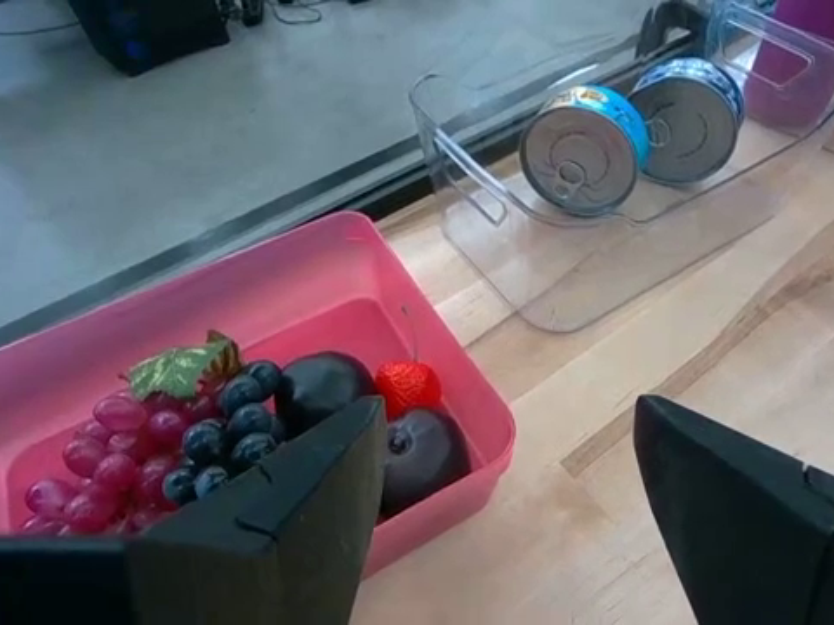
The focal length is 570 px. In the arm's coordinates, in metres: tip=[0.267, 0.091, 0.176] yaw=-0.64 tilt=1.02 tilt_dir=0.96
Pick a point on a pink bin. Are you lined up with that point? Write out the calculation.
Pink bin: pixel (308, 294)
Where the gripper would land if lowered vertically: (500, 616)
Gap right in the image ≈ -0.118 m
Gap up in the image ≈ 0.187 m
Image right, in the arm's axes = (cos(yaw), sin(yaw)) = (cos(-0.64), sin(-0.64)) = (0.802, -0.597)
Image up, in the arm's axes = (-sin(yaw), cos(yaw)) = (0.597, 0.802)
Move = gap right × image right + gap up × image up = -0.118 × (0.802, -0.597) + 0.187 × (0.597, 0.802) = (0.017, 0.220) m
New position = tip + move = (0.267, 0.091) + (0.017, 0.220) = (0.284, 0.311) m
Length of the move = √(0.017² + 0.220²) = 0.221 m
Lined up (within 0.02 m)? 0.221 ≥ 0.02, so no
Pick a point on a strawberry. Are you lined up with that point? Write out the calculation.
Strawberry: pixel (409, 384)
Where the gripper would land if lowered vertically: (500, 616)
Gap right in the image ≈ -0.044 m
Gap up in the image ≈ 0.101 m
Image right, in the arm's axes = (cos(yaw), sin(yaw)) = (cos(-0.64), sin(-0.64)) = (0.802, -0.597)
Image up, in the arm's axes = (-sin(yaw), cos(yaw)) = (0.597, 0.802)
Move = gap right × image right + gap up × image up = -0.044 × (0.802, -0.597) + 0.101 × (0.597, 0.802) = (0.025, 0.107) m
New position = tip + move = (0.267, 0.091) + (0.025, 0.107) = (0.292, 0.198) m
Length of the move = √(0.025² + 0.107²) = 0.110 m
Lined up (within 0.02 m)? 0.110 ≥ 0.02, so no
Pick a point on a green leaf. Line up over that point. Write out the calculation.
Green leaf: pixel (169, 374)
Where the gripper would land if lowered vertically: (500, 616)
Gap right in the image ≈ -0.166 m
Gap up in the image ≈ 0.102 m
Image right, in the arm's axes = (cos(yaw), sin(yaw)) = (cos(-0.64), sin(-0.64)) = (0.802, -0.597)
Image up, in the arm's axes = (-sin(yaw), cos(yaw)) = (0.597, 0.802)
Move = gap right × image right + gap up × image up = -0.166 × (0.802, -0.597) + 0.102 × (0.597, 0.802) = (-0.072, 0.181) m
New position = tip + move = (0.267, 0.091) + (-0.072, 0.181) = (0.195, 0.272) m
Length of the move = √((-0.072)² + 0.181²) = 0.195 m
Lined up to begin with (within 0.02 m)? 0.195 ≥ 0.02, so no
